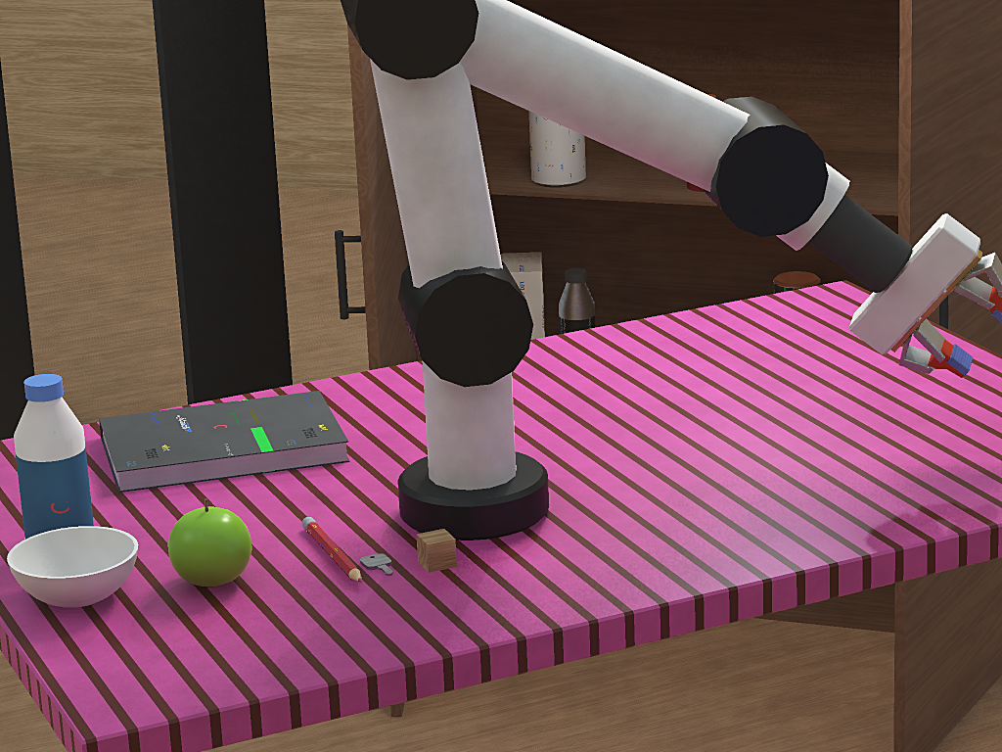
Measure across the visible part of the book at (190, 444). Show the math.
True span: about 20.6 cm
Edges: (107, 455), (340, 426)
Span in the image = sqrt((340 - 107)^2 + (455 - 426)^2) = 235 px
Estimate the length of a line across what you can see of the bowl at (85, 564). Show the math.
True span: about 9.2 cm
Edges: (14, 575), (135, 558)
Span in the image = sqrt((135 - 14)^2 + (575 - 558)^2) = 122 px
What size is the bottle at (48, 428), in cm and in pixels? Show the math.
True span: about 12.4 cm
Edges: (42, 374), (59, 528)
Span in the image = sqrt((59 - 42)^2 + (528 - 374)^2) = 155 px
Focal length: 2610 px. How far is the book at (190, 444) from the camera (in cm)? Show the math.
Depth = focal length * true span / span in the image = 2610 * 20.6 / 235 = 228.8 cm
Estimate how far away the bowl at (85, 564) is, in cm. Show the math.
Depth = focal length * true span / span in the image = 2610 * 9.2 / 122 = 196.8 cm
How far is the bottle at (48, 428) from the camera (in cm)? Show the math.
Depth = focal length * true span / span in the image = 2610 * 12.4 / 155 = 208.8 cm
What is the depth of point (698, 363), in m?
2.49
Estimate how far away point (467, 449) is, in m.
2.11
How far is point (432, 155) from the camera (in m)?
2.02
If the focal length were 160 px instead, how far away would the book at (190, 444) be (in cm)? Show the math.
Depth = focal length * true span / span in the image = 160 * 20.6 / 235 = 14.0 cm
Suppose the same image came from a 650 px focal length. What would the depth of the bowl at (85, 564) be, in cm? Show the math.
Depth = focal length * true span / span in the image = 650 * 9.2 / 122 = 49.0 cm
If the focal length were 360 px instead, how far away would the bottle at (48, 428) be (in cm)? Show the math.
Depth = focal length * true span / span in the image = 360 * 12.4 / 155 = 28.8 cm
